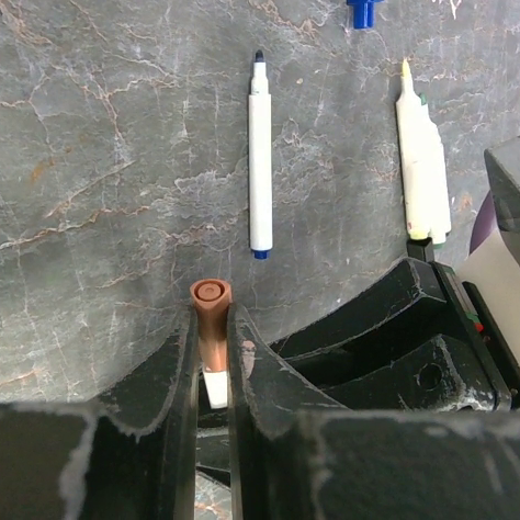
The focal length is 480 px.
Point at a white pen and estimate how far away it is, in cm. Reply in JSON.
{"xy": [258, 100], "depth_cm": 19.0}
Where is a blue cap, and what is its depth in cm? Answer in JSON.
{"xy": [361, 21], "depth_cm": 21.5}
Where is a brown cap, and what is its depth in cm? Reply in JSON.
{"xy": [210, 290], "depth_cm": 14.1}
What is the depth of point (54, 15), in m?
0.14
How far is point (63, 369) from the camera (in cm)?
17.4
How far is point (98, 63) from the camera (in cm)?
15.2
